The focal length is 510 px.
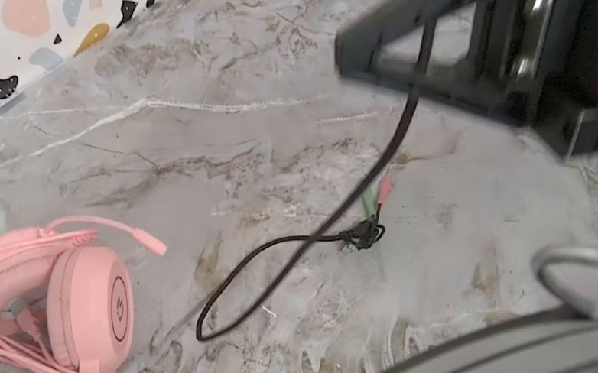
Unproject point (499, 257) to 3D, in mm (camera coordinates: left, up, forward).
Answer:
(-183, -67, 516)

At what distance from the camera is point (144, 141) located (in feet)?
1.887

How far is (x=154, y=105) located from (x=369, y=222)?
0.917 feet

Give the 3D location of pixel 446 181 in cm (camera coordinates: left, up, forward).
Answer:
(-14.5, -0.1, 56.3)

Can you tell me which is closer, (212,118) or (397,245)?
(397,245)

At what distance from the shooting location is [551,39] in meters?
0.215

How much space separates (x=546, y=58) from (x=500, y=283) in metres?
0.323

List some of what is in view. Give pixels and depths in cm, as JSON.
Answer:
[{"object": "pink headphones", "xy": [37, 346], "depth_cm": 38.2}]

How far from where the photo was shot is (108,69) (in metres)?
0.637

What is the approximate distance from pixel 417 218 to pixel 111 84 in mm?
383

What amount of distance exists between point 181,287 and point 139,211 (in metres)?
0.097

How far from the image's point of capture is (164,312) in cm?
45.6

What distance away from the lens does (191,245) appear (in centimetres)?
50.1

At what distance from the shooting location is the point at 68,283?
359 millimetres

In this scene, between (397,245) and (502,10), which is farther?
(397,245)

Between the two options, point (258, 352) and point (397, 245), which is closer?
point (258, 352)

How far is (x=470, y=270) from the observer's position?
50.5 centimetres

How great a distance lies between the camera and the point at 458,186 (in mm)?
561
